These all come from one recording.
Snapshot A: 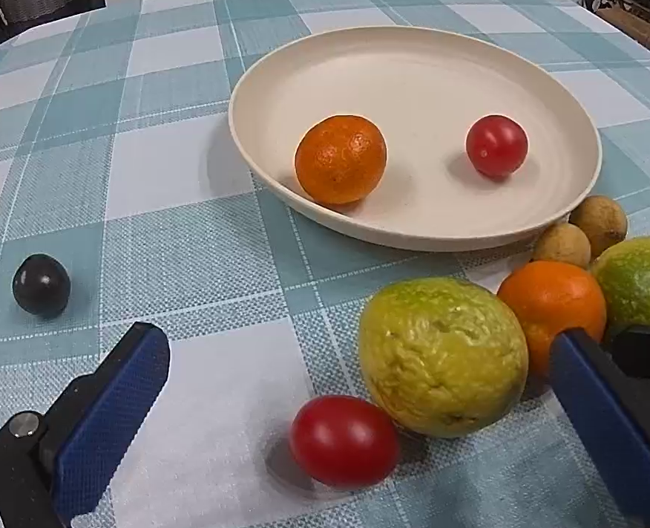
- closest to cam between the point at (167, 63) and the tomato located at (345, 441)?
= tomato located at (345, 441)
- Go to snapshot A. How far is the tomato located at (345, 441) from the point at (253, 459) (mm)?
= 43
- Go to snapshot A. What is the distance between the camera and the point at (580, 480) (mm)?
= 140
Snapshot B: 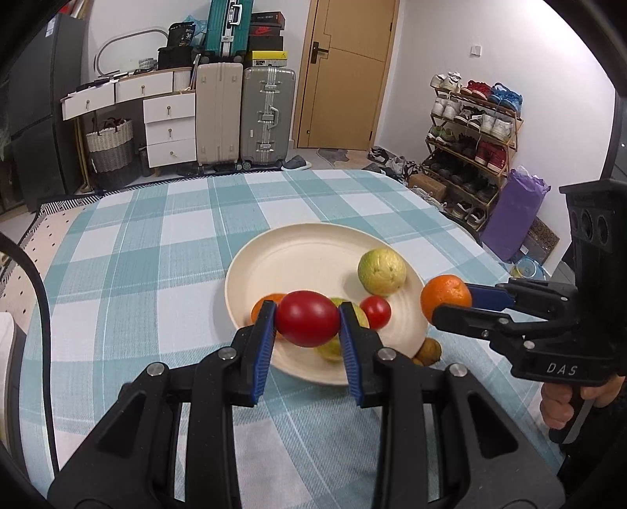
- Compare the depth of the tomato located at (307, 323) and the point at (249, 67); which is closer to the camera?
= tomato located at (307, 323)
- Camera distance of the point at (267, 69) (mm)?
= 1320
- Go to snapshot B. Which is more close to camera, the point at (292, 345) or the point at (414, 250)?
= point at (292, 345)
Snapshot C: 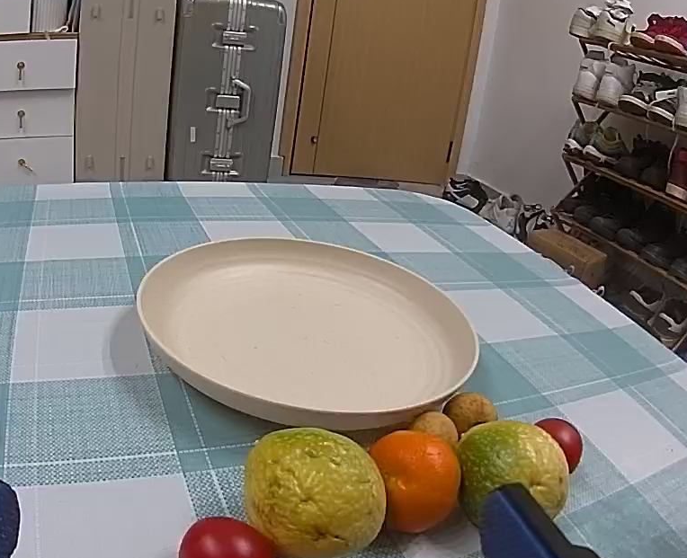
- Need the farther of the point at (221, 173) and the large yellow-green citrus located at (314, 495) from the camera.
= point at (221, 173)
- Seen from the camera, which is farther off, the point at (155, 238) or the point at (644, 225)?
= point at (644, 225)
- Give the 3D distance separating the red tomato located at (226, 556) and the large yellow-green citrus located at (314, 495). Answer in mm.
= 39
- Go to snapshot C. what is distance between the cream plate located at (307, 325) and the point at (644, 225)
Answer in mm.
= 1896
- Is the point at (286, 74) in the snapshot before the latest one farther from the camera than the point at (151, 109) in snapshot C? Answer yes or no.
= No
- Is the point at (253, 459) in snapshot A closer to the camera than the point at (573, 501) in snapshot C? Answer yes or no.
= Yes
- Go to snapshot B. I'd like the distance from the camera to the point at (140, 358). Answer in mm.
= 170
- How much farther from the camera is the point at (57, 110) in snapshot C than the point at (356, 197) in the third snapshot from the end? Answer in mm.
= 1424
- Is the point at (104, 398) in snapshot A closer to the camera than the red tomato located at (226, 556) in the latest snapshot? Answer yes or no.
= Yes
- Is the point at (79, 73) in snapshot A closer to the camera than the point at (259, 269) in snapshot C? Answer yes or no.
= Yes
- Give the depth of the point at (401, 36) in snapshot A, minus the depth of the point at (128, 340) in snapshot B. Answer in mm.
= 134
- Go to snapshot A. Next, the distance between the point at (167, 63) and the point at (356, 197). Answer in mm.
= 236
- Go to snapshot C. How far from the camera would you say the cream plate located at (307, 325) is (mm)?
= 378
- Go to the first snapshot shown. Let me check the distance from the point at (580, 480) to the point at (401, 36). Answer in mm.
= 315
